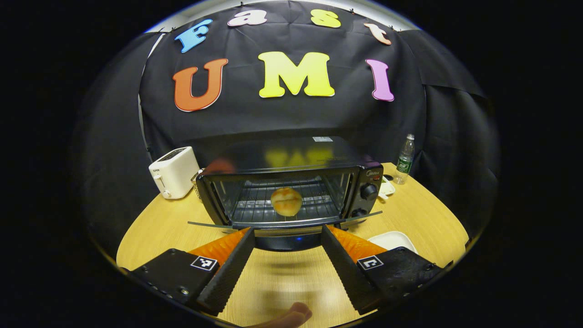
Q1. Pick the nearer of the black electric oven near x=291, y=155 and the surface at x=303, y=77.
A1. The black electric oven near x=291, y=155 is nearer.

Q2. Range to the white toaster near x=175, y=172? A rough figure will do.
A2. It's 367 millimeters away.

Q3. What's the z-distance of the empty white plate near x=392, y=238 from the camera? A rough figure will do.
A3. 239 millimeters from the camera.

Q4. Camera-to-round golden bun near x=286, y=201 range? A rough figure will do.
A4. The camera is 283 millimeters from the round golden bun near x=286, y=201.

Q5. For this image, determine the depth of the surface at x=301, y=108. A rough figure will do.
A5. Close to 551 millimeters.

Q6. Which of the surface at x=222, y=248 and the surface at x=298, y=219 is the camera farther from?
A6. The surface at x=298, y=219 is further.

